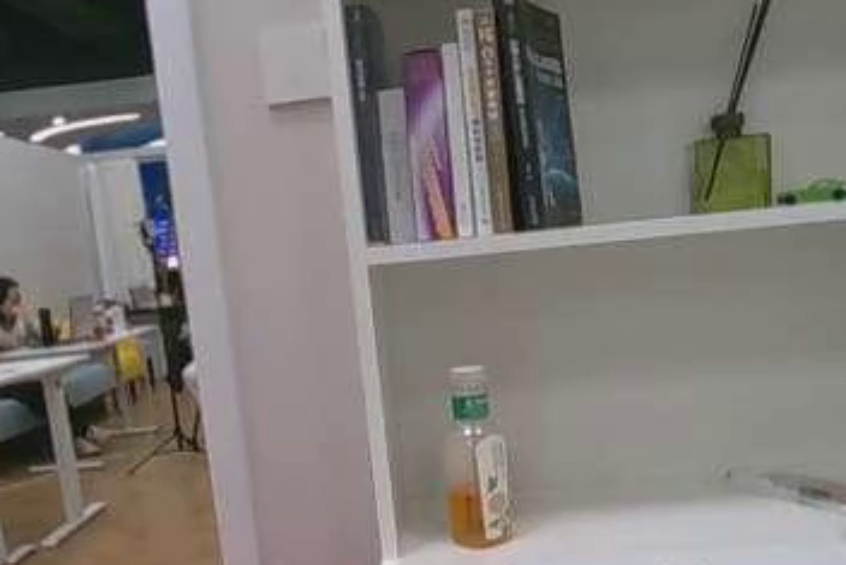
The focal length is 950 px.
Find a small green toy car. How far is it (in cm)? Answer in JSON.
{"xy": [825, 188], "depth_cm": 95.4}
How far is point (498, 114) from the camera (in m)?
0.984
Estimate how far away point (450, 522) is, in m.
1.156
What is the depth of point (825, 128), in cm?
115.3
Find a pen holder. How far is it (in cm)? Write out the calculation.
Pixel: (746, 174)
Edges: (693, 176), (769, 171)
Size in pixels = sqrt((769 - 693)^2 + (176 - 171)^2) = 76 px
Actual size: about 9.0 cm
Depth = focal length * actual size / size in pixels = 950 * 9.0 / 76 = 112.5 cm
